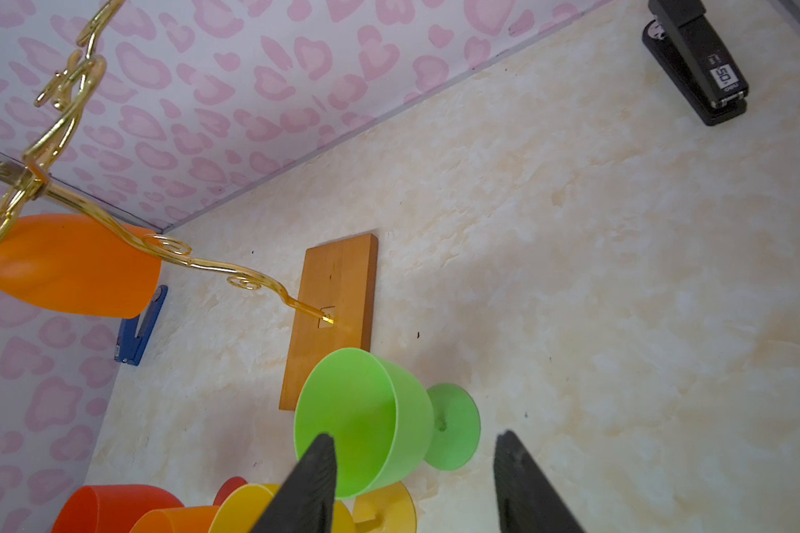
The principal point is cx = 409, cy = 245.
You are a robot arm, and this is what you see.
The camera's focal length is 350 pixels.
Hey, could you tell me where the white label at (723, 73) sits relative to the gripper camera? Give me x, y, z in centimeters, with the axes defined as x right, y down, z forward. (28.4, -15.4, 31.7)
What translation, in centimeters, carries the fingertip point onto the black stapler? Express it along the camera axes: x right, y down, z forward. (26.7, -24.6, 24.7)
